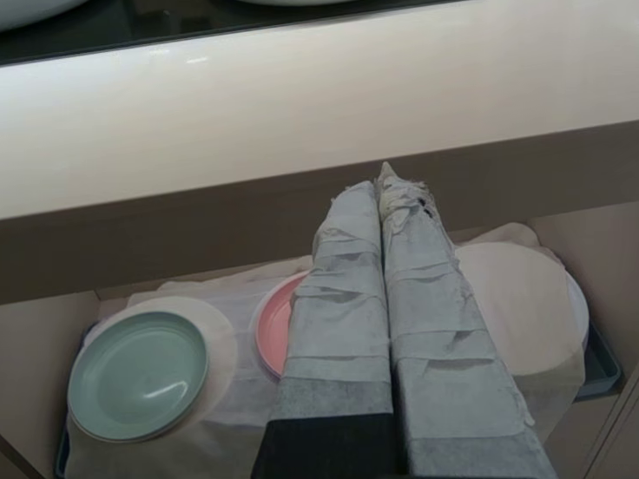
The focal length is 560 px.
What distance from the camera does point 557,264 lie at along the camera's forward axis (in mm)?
859

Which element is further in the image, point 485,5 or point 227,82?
point 485,5

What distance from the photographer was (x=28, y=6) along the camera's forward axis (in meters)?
0.646

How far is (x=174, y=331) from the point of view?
81.8 cm

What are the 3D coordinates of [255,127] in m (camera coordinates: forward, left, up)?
(0.469, 0.054, 0.095)

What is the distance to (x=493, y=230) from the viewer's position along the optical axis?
37.36 inches

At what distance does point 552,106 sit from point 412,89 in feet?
0.388

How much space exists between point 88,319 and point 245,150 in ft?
2.048

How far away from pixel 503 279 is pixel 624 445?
0.367 m

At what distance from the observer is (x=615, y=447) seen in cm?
91.8

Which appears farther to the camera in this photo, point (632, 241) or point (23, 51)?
point (632, 241)

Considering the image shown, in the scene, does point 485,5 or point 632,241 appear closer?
point 485,5

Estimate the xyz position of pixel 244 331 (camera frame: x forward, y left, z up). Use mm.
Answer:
(829, 111, -137)

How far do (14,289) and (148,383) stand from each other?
0.346m

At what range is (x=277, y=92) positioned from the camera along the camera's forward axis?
507mm

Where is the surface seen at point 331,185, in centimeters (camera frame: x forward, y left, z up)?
(42.8, -0.9, 4.1)

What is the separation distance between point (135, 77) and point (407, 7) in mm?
306

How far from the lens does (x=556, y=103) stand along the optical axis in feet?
1.482

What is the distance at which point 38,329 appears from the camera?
30.78 inches

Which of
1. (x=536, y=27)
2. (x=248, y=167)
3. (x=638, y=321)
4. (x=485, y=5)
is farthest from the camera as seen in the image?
(x=638, y=321)

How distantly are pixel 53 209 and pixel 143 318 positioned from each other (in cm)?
45.0

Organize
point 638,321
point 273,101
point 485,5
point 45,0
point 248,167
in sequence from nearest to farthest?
point 248,167, point 273,101, point 485,5, point 45,0, point 638,321

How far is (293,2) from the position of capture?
62.1 centimetres
